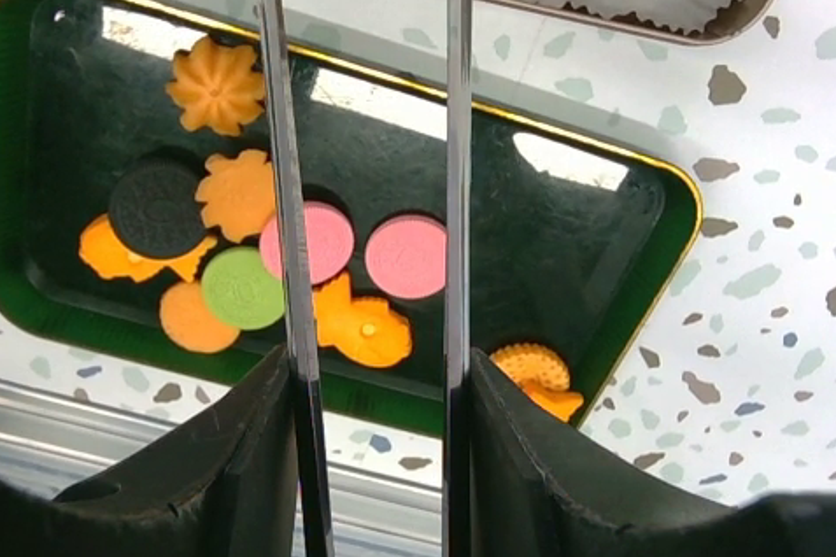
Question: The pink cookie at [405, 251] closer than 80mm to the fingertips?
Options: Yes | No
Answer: No

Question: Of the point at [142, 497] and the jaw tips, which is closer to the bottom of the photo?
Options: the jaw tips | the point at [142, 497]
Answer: the point at [142, 497]

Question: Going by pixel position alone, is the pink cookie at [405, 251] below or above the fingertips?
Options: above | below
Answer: above

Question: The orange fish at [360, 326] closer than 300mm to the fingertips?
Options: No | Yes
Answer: Yes

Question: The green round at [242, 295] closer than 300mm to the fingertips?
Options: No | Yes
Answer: Yes

